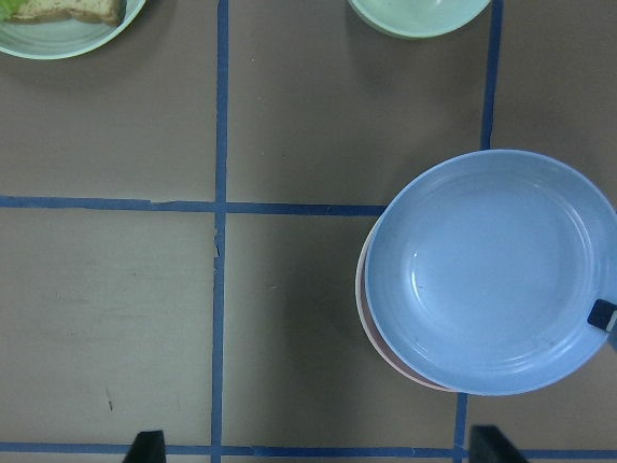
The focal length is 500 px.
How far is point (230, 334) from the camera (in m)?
0.478
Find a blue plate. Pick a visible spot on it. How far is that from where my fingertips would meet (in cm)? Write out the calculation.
Where the fingertips would meet: pixel (314, 439), depth: about 16.0 cm
Blue plate: pixel (491, 261), depth: about 47.1 cm
Forward = object depth - fingertip depth = 47.1 - 16.0 = 31.1 cm
Right of the fingertips: about 19.2 cm
Down from the fingertips: about -5.7 cm
Distance = sqrt(forward^2 + right^2 + down^2) = sqrt(31.1^2 + 19.2^2 + (-5.7)^2) = 37.0 cm
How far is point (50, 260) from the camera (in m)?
0.466
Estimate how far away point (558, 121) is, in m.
0.462
